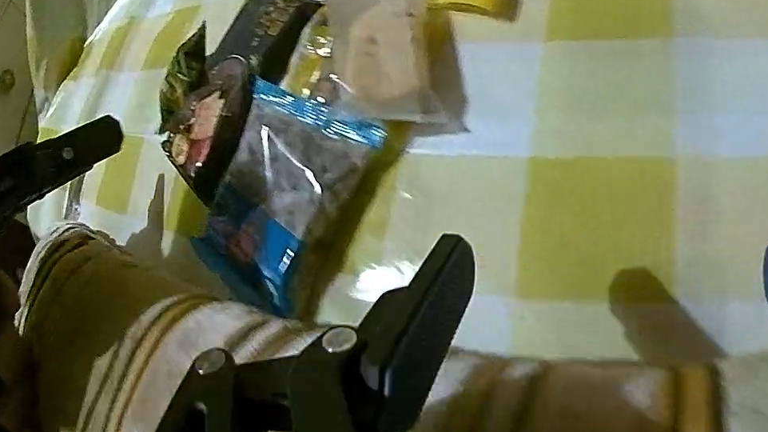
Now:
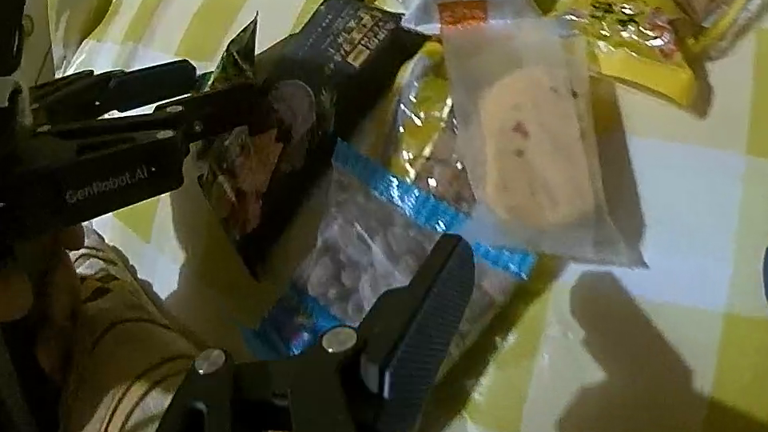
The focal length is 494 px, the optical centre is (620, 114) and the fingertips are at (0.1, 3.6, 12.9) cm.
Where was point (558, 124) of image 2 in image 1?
[397, 33]
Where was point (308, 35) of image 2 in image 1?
[239, 23]
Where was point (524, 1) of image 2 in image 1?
out of view
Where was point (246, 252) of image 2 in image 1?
[199, 186]
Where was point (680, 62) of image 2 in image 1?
out of view
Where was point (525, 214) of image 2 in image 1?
[372, 93]
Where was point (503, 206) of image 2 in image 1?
[357, 88]
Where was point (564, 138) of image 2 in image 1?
[400, 41]
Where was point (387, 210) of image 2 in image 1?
[288, 118]
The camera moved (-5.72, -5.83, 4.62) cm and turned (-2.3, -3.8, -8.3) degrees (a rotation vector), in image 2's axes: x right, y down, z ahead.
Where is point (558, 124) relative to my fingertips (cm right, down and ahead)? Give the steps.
In image 1: (397, 33)
Lens distortion: too large to triangulate
Estimated depth ≈ 15.3 cm
Right of the camera = (x − centre x) × depth / focal length = (558 − 620) × 15.3 / 494 = -1.9 cm
Down from the camera = (y − centre y) × depth / focal length = (124 − 114) × 15.3 / 494 = 0.3 cm
From the fingertips = (right, down, depth) − fingertips = (-1.9, 0.3, 15.3) − (0.1, 3.6, 12.9) = (-2.0, -3.3, 2.4) cm
Between the fingers? no
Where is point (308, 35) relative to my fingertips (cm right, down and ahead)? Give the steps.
In image 1: (239, 23)
Lens distortion: too large to triangulate
Estimated depth ≈ 18.8 cm
Right of the camera ≈ -14.1 cm
Down from the camera ≈ -3.6 cm
From the fingertips = (right, down, depth) − fingertips = (-14.1, -3.6, 18.8) − (0.1, 3.6, 12.9) = (-14.2, -7.2, 5.9) cm
Between the fingers? no
